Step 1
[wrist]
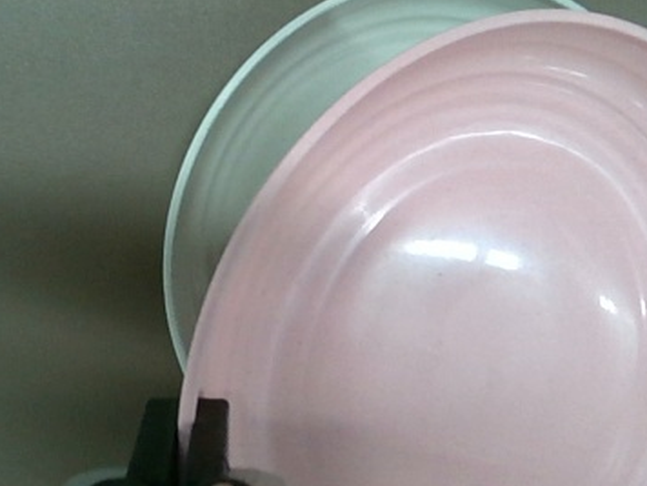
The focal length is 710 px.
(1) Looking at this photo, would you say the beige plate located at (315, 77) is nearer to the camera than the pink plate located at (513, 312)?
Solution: No
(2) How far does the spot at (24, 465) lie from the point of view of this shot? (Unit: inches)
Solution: 10.0 in
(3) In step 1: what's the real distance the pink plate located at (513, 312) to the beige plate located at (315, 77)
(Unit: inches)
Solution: 4.0 in
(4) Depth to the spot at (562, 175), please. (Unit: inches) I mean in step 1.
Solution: 7.2 in
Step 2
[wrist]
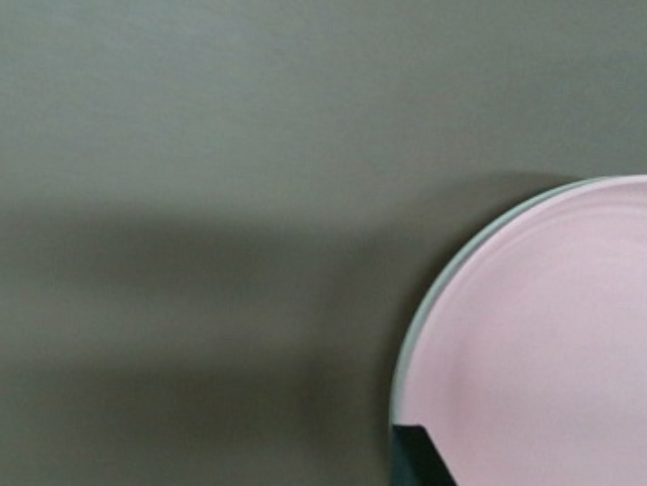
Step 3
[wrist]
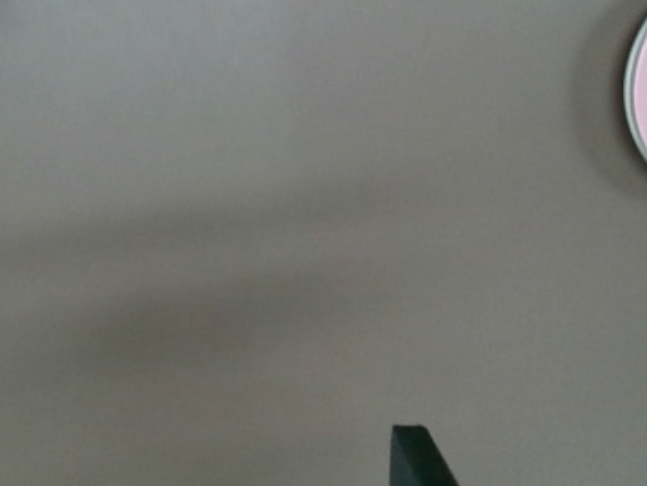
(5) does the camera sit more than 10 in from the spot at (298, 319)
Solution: Yes
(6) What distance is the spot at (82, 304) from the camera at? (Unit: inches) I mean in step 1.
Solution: 9.7 in
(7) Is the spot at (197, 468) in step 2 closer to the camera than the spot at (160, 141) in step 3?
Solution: Yes
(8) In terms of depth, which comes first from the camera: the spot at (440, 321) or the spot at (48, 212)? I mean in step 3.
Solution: The spot at (48, 212)
